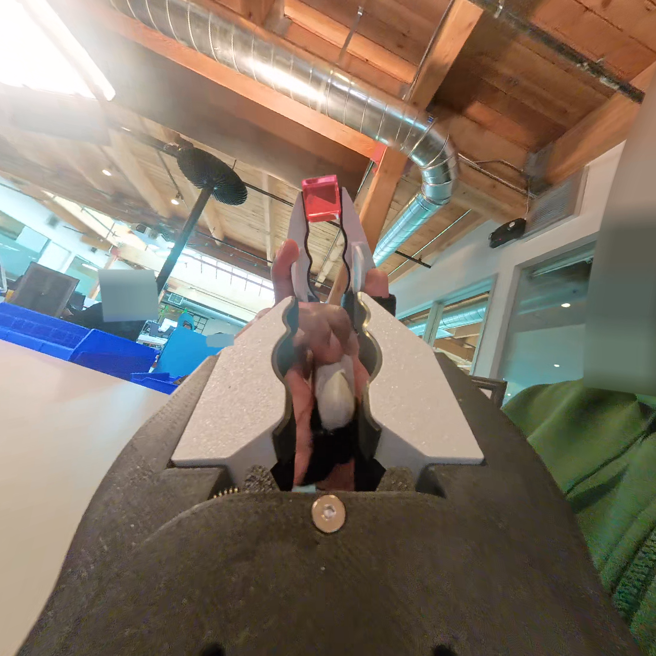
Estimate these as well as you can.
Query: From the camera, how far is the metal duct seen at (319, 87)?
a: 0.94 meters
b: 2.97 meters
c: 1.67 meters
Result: c
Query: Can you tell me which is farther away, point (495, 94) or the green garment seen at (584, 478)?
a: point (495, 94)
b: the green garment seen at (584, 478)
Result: a
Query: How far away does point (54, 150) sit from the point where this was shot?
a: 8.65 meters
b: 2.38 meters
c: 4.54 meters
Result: c
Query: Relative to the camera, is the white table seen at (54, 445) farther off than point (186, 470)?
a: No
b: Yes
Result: b
